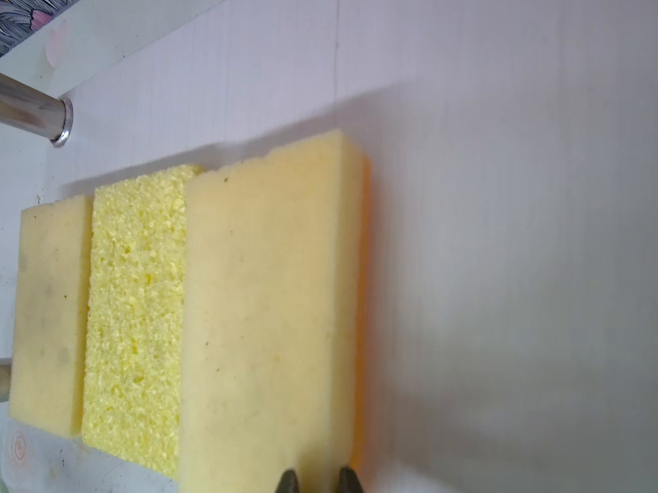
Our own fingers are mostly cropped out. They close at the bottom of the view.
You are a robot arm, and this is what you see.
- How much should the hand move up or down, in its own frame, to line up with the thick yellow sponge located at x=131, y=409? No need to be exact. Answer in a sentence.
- The up/down offset of the thick yellow sponge located at x=131, y=409 from the tool axis, in the tool frame, is 3 centimeters down.
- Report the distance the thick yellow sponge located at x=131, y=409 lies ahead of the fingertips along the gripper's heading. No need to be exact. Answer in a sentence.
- The gripper's remaining advance to be level with the thick yellow sponge located at x=131, y=409 is 5 centimeters.
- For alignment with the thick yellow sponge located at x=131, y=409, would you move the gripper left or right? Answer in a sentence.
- To line up with the thick yellow sponge located at x=131, y=409, the gripper must shift left.
